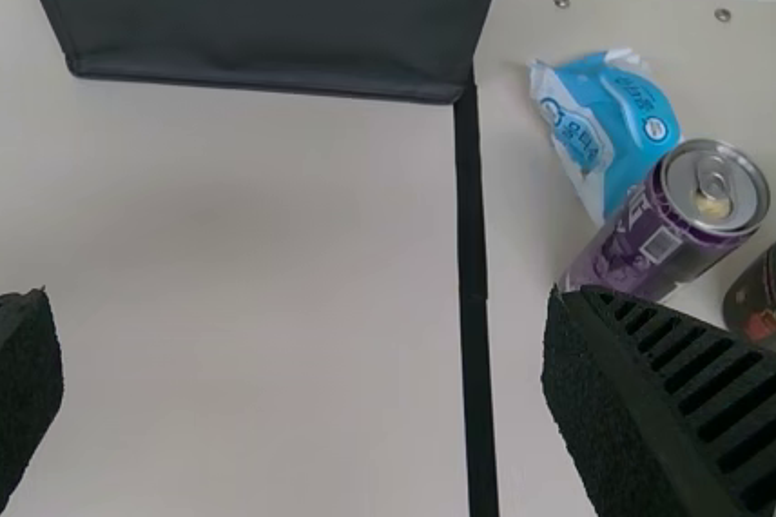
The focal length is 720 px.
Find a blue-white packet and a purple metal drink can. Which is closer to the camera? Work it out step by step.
Blue-white packet: pixel (611, 118), depth ≈ 47.0 cm
Purple metal drink can: pixel (700, 204), depth ≈ 33.9 cm
Compare the depths: 33.9 < 47.0
Closer: purple metal drink can
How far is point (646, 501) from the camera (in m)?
0.079
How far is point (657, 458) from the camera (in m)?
0.076
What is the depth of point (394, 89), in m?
0.521
